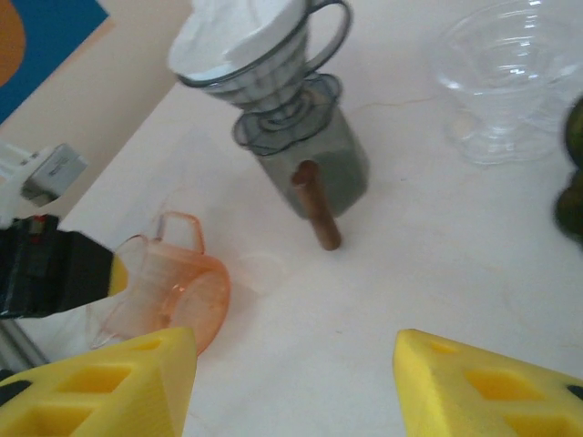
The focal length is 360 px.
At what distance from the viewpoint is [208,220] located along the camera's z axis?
0.41 m

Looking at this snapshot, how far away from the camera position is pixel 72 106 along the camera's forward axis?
1.970 ft

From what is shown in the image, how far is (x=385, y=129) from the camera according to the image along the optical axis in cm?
37.3

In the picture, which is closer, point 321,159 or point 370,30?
point 321,159

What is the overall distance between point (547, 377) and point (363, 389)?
0.663ft

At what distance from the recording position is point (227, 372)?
298mm

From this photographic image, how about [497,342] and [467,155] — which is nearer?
[497,342]

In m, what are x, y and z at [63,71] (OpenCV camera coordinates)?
(-0.369, -0.240, 0.578)

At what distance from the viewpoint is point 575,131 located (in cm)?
20.0

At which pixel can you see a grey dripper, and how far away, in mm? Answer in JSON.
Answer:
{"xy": [264, 64], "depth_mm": 212}

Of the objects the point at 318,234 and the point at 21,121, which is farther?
the point at 21,121

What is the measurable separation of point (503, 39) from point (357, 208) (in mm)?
195

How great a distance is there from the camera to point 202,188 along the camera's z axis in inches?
17.71

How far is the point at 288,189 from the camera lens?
1.036 ft

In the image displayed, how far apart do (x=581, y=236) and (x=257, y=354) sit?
0.25 metres

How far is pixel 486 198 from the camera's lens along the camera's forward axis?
0.29m

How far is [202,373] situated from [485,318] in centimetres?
22.7

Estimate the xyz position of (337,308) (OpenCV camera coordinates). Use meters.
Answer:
(0.038, 0.072, 0.288)
